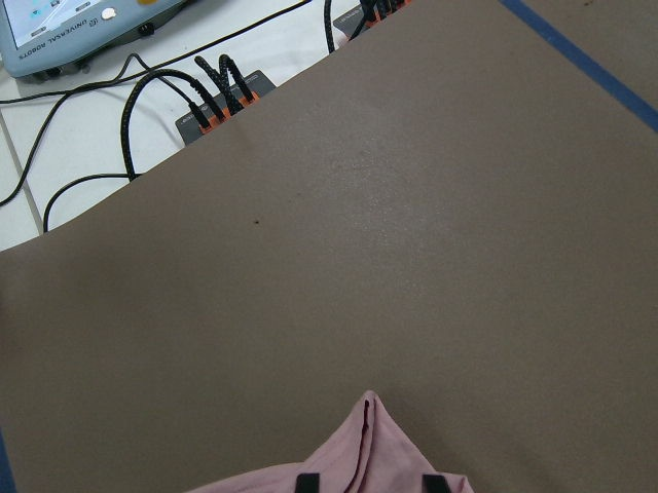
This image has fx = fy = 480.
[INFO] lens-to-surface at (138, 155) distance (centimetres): 45.3
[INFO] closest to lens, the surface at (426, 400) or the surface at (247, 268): surface at (426, 400)
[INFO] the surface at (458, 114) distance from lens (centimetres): 28.9
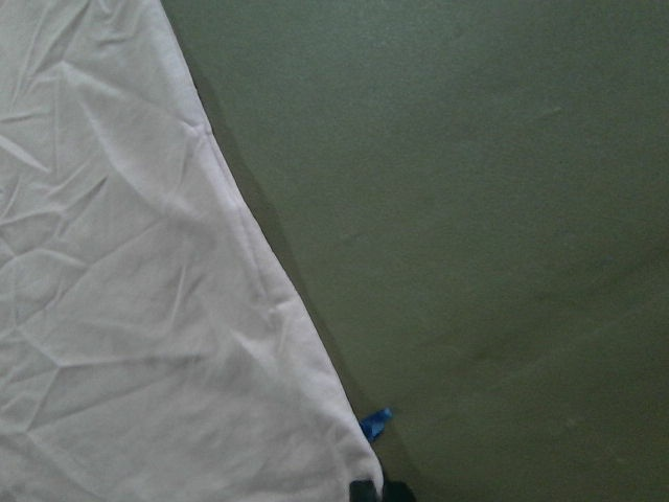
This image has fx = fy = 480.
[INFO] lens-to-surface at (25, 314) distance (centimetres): 20.1
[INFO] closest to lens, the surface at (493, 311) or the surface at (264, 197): surface at (493, 311)
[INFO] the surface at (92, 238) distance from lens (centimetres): 19.3
